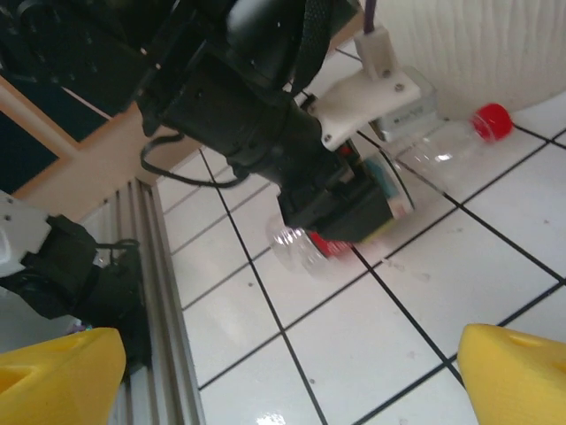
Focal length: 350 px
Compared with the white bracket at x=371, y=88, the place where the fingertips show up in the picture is lower.
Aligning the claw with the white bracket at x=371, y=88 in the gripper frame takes 5.4 cm to the right and 4.6 cm up.
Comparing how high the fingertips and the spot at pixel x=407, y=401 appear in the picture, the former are higher.
